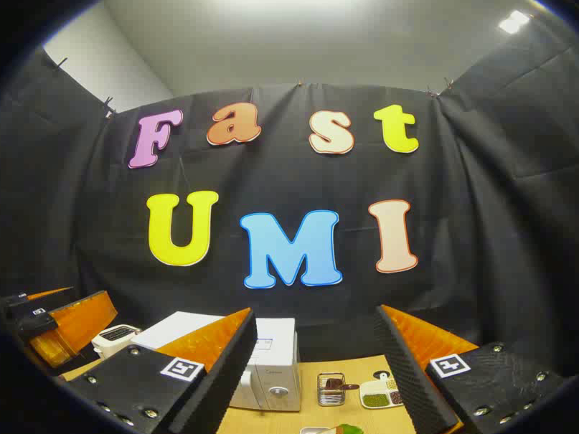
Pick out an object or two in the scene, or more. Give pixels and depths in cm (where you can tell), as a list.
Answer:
- microwave (271, 364): 38.3 cm
- small wire basket (331, 394)

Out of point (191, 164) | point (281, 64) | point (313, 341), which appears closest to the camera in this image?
point (313, 341)

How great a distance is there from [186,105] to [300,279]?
990mm

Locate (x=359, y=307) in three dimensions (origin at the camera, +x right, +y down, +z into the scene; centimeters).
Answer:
(24.5, 37.4, 74.5)

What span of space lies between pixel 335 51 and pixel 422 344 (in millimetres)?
2189

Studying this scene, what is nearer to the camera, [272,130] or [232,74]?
[272,130]

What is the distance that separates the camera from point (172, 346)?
0.088 metres

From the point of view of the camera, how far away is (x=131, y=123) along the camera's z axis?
0.857m

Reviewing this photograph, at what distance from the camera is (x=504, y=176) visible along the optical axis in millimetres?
543

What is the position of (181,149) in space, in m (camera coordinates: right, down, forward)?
(-0.455, -0.311, 0.838)

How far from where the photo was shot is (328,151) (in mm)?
854

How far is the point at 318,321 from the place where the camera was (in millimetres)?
738

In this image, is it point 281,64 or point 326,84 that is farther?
point 281,64

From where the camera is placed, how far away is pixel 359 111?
89.3 cm

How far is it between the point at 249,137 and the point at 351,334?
3.061 ft

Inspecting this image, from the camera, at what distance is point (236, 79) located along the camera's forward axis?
1.845 meters

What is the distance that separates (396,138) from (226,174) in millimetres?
721

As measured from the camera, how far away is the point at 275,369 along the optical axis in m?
0.381
